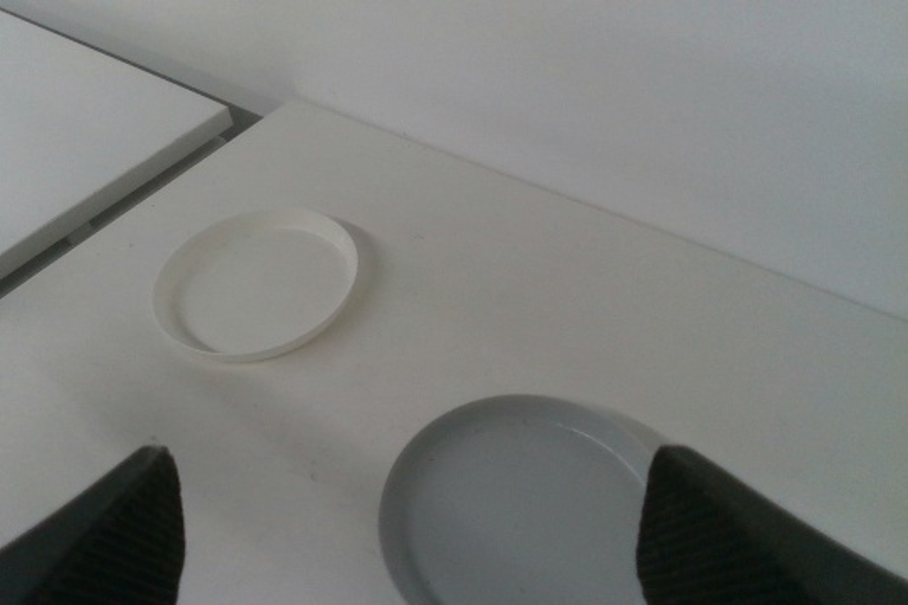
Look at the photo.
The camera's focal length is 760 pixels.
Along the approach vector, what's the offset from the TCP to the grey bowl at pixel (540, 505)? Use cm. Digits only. 32.5
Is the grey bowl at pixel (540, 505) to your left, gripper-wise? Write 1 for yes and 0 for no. 0
